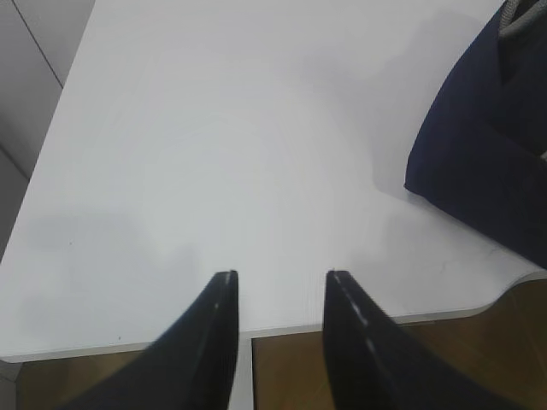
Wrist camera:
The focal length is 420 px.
The real-world distance between the surface at <183, 301> and the surface at <400, 172> is approximately 23.9 cm.
The distance from the camera to the surface at <133, 122> comes out to 48.1 cm.
From the lens, the surface at <308, 79> is about 51.1 cm away.
Taking depth into account, the surface at <93, 237> and the surface at <133, 122> are 15.1 cm apart.
Measured point to point, the surface at <361, 75> and the surface at <308, 79> are 6.3 cm apart.
The distance from the camera to the surface at <183, 301> is 35.0 cm.
The distance between the lens and the surface at <361, 75> is 51.1 cm.
The surface at <93, 237> sits 39.2 cm from the camera.
